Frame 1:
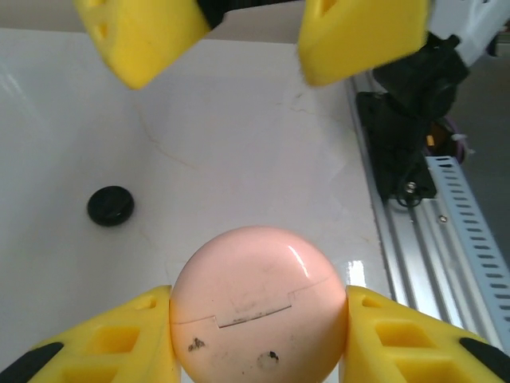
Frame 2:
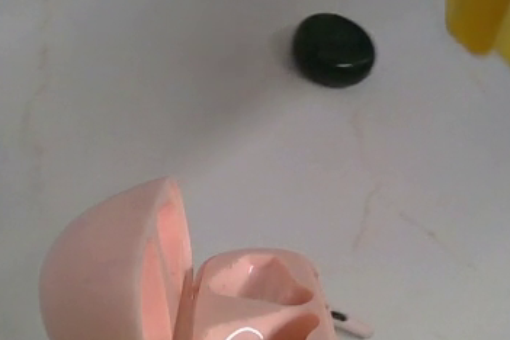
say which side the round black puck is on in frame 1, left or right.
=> left
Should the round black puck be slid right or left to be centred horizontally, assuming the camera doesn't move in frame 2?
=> left
